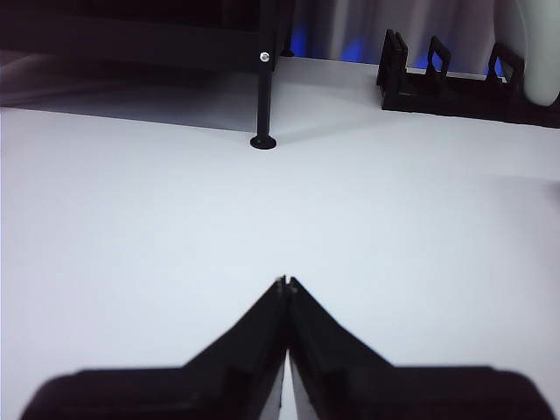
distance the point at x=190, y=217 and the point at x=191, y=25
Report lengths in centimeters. 17.0 centimeters.
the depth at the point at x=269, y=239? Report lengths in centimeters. 30.7 centimeters.
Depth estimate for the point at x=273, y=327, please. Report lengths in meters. 0.097 meters.
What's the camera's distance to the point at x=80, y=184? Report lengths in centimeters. 34.9 centimeters.
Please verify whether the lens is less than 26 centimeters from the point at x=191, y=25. No.
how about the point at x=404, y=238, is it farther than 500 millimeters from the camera No.
